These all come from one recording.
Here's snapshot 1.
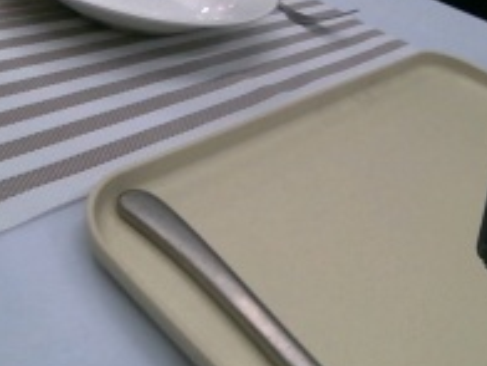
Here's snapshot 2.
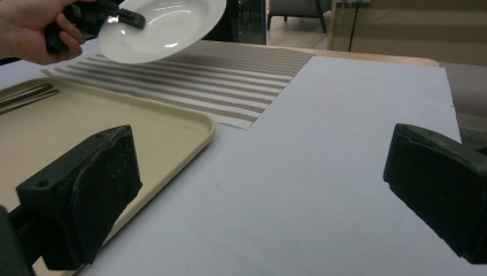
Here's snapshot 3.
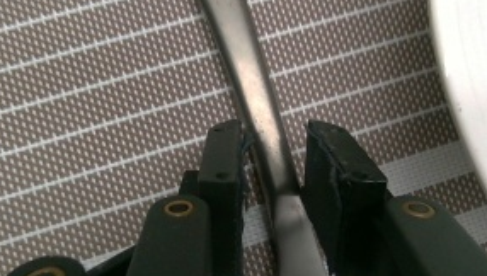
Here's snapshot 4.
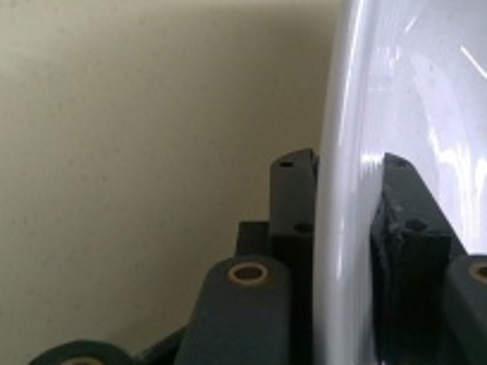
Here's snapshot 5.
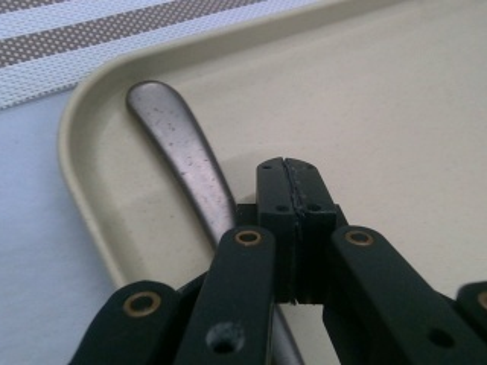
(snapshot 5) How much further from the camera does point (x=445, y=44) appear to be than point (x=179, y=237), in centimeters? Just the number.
6.7
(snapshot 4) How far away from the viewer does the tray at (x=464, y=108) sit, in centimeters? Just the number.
18.5
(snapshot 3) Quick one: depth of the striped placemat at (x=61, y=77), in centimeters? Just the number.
11.5
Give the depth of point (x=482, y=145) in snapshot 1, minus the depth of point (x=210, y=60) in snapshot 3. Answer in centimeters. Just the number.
25.4
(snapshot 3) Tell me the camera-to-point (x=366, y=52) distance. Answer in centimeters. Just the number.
12.3
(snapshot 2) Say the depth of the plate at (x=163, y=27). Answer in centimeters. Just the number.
42.1
